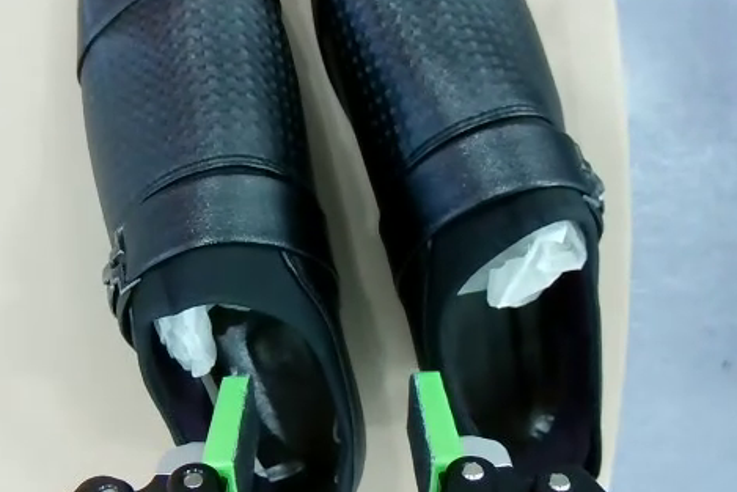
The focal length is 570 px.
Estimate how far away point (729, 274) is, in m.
1.221
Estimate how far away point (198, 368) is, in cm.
19.2
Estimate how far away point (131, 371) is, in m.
0.265
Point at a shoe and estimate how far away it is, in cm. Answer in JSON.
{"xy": [219, 272], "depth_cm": 15.1}
